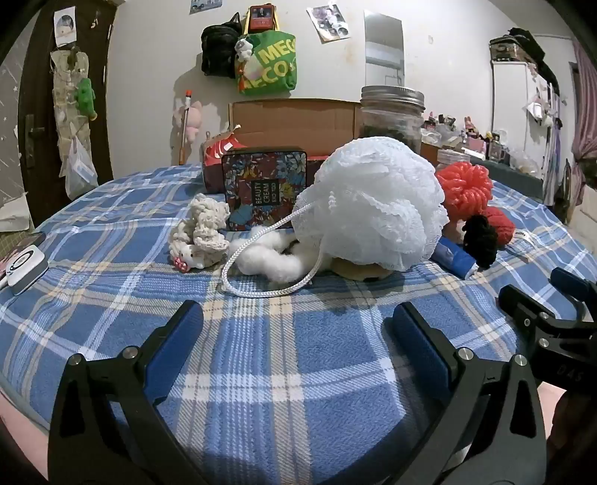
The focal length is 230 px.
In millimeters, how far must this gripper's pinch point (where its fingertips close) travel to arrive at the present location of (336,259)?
35

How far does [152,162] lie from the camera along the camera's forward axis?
4.055ft

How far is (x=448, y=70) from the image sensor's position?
1102mm

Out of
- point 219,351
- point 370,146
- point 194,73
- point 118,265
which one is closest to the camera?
point 219,351

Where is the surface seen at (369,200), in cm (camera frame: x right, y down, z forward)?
(3.4, -1.7, 10.2)

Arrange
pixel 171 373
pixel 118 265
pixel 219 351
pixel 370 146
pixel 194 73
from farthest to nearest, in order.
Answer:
pixel 194 73, pixel 118 265, pixel 370 146, pixel 219 351, pixel 171 373

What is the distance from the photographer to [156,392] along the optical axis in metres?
0.055

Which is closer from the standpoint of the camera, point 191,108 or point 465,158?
point 465,158

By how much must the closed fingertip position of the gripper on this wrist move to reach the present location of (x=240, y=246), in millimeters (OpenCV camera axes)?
(-33, -30, 4)

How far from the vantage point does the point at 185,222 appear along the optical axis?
15.3 cm

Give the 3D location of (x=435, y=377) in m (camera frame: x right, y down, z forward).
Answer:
(0.050, 0.050, 0.060)

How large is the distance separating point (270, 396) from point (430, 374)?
0.061 m

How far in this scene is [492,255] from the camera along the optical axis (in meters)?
0.136

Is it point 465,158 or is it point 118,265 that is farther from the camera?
point 465,158

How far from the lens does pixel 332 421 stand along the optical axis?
0.206 feet

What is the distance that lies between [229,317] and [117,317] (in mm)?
71

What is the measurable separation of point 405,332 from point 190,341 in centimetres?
9.6

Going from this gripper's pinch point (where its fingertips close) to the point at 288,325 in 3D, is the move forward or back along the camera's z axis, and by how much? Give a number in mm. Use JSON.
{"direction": "back", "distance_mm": 24}

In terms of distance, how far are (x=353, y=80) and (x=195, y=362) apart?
5.035 ft

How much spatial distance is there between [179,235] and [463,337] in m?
0.190

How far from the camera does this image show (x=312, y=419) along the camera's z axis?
6.4cm

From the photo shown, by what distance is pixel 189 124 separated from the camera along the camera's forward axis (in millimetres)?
1086

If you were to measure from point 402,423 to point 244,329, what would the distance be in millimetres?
82

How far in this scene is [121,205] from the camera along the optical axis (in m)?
0.265

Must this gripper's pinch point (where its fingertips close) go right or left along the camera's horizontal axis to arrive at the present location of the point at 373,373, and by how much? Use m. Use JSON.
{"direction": "right", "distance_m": 0.033}

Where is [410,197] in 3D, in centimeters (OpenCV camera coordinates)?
(5.6, -2.0, 10.1)

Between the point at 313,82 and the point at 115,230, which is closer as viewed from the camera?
the point at 115,230
